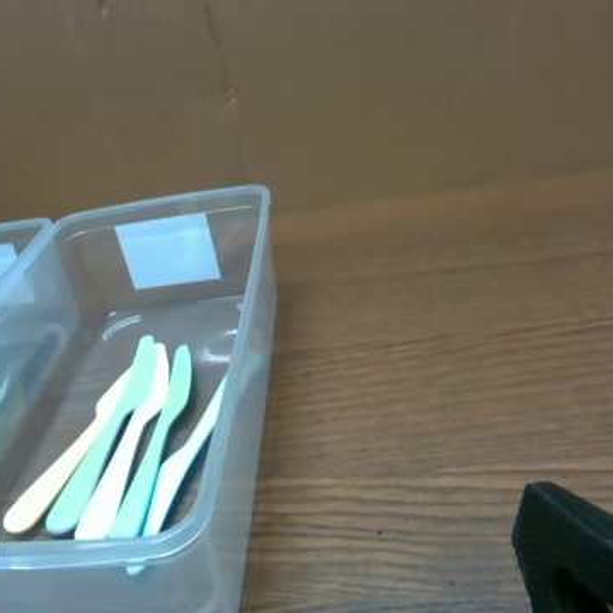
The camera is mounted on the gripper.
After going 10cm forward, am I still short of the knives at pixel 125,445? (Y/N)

Y

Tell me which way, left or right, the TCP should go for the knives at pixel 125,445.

Should be left.

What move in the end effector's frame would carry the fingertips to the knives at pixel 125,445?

Go 8.2cm left, 16.4cm down and 22.0cm forward.

